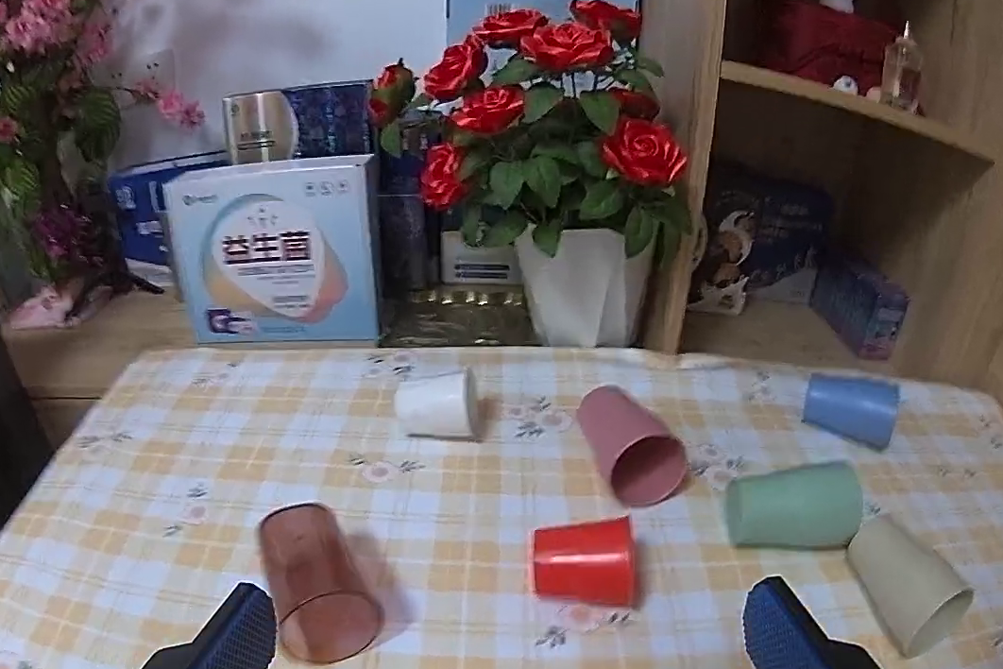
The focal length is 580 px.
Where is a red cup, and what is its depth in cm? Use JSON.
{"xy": [584, 560], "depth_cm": 36.7}
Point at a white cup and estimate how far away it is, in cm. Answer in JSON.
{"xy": [435, 404], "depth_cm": 51.2}
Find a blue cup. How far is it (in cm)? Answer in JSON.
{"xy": [851, 409], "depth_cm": 54.0}
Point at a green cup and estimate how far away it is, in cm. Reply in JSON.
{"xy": [794, 506], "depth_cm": 40.9}
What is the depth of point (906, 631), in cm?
32.4
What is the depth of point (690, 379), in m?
0.635
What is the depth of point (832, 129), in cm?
79.2
